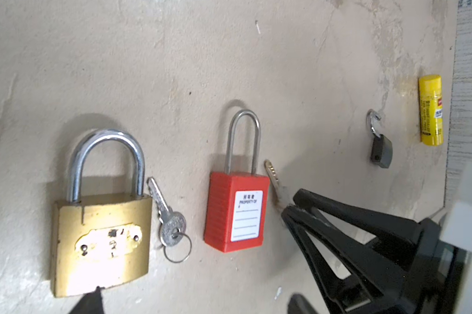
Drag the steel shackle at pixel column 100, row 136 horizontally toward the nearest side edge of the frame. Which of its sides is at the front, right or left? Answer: left
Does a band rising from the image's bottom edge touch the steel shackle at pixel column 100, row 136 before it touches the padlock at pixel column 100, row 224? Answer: no
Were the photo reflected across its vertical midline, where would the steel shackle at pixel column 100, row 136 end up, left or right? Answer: right
